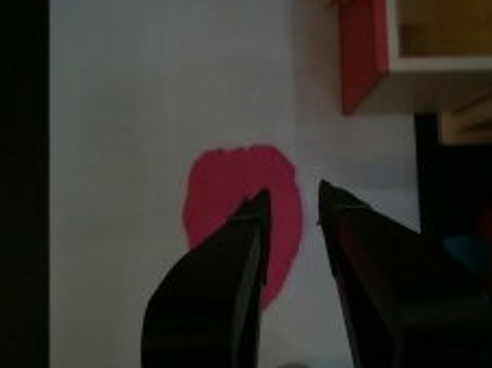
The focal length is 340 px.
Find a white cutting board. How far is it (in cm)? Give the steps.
Location: (109, 126)
Edges: (50, 172), (415, 172)
Size in the image = 415 − 50 = 365 px
Actual size ≈ 30.7 cm
Distance from the camera = focal length × actual size / size in the image = 340 × 30.7 / 365 = 28.6 cm
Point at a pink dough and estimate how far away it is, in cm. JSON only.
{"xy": [219, 195], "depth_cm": 28.4}
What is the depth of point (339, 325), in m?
0.280
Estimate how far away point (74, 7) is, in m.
0.290
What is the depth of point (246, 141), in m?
0.288
